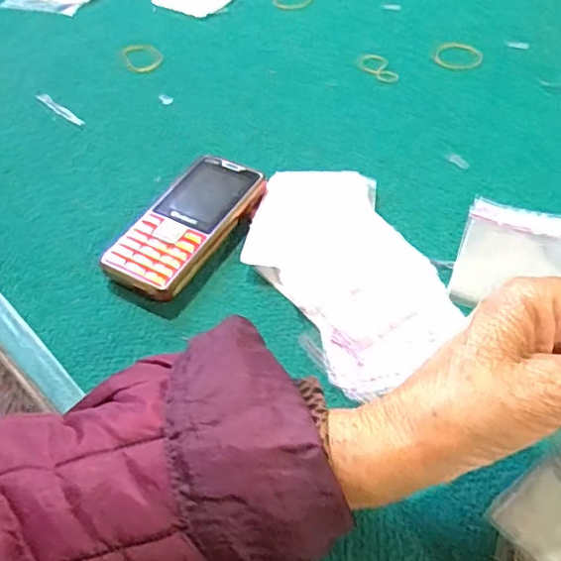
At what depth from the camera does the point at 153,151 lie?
1.524ft

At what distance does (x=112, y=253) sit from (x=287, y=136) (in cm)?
18.9

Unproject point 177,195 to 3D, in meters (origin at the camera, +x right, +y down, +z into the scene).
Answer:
(-0.072, -0.059, 0.392)

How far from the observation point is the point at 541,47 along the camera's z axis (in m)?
0.533

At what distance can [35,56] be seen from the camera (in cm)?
57.6

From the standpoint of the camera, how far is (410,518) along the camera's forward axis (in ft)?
0.900

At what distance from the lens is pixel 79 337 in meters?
0.349

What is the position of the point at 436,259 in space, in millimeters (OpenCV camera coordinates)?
(105, -14, 377)

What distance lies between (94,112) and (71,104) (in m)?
0.026

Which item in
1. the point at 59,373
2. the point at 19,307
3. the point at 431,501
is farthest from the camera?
the point at 19,307

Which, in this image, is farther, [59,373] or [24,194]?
[24,194]

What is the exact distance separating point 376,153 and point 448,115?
77 mm

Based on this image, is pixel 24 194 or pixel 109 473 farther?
pixel 24 194

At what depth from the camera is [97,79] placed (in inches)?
21.13

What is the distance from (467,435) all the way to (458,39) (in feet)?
1.522

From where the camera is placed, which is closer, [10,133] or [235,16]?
[10,133]

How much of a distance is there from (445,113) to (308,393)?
12.71 inches

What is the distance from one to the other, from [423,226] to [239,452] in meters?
0.241

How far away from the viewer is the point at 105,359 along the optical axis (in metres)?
0.340

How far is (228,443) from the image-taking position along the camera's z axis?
21.6 centimetres

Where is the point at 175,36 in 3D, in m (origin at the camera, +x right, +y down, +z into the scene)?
(-0.108, -0.253, 0.582)

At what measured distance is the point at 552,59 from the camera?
51.5 centimetres

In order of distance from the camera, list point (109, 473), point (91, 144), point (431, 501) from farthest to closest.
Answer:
point (91, 144)
point (431, 501)
point (109, 473)
